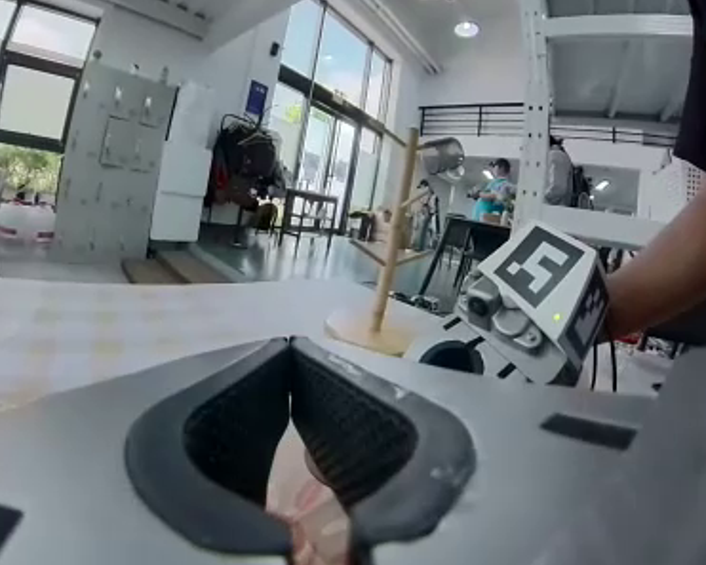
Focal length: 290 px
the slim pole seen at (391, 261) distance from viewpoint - 46 centimetres
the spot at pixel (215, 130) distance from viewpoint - 280 centimetres
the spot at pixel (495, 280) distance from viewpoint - 23 centimetres
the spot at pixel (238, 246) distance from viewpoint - 302 centimetres
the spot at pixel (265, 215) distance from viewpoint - 360 centimetres
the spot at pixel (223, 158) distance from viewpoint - 277 centimetres
